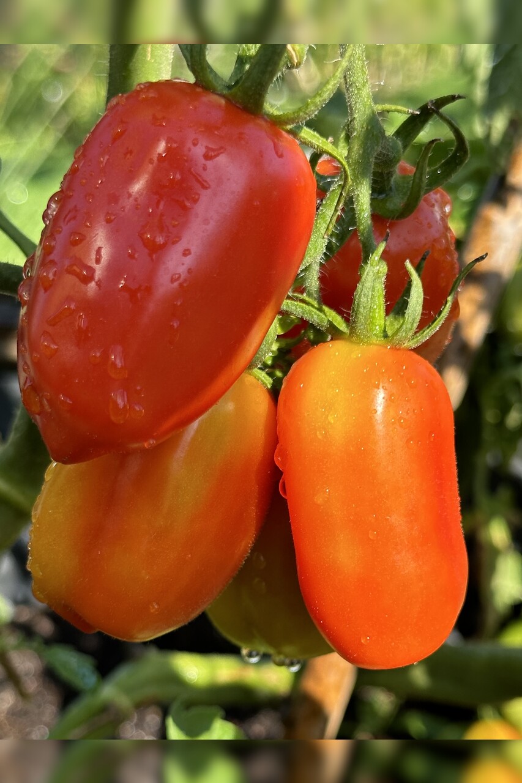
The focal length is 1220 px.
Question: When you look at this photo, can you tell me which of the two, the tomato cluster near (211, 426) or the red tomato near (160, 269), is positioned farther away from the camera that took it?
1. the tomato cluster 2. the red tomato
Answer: 1. the tomato cluster

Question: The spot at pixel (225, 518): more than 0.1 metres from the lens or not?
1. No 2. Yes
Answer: 2. Yes

